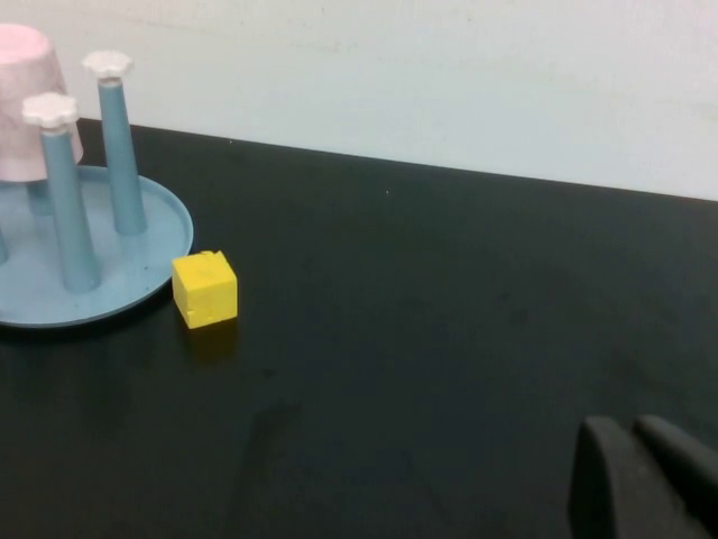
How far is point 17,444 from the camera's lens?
28.0cm

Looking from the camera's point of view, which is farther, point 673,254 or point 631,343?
point 673,254

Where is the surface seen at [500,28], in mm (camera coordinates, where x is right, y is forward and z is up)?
(96, 436, 159)

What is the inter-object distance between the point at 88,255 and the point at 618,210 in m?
0.346

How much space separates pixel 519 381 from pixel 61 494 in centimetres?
21.3

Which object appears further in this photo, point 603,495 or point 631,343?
point 631,343

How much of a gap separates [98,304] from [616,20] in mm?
351

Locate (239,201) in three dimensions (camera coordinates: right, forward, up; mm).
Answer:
(-71, 433, 49)

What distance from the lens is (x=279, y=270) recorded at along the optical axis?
0.386 m

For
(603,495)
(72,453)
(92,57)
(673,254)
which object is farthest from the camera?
(673,254)

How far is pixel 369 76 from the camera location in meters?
0.461

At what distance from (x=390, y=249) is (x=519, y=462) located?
0.513ft

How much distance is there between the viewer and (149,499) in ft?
0.882

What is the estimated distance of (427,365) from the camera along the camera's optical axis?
342mm

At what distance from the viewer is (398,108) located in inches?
18.66

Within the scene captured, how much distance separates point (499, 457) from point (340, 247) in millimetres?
162

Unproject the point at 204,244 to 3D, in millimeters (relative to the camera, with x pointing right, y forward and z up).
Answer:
(-85, 398, 20)

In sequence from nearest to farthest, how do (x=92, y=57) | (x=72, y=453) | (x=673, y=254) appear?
(x=72, y=453), (x=92, y=57), (x=673, y=254)

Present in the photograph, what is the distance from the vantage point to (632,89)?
45.4cm

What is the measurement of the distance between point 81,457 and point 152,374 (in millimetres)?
51

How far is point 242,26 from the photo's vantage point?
17.57 inches

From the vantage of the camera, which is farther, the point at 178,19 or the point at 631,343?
the point at 178,19

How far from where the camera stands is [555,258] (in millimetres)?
423
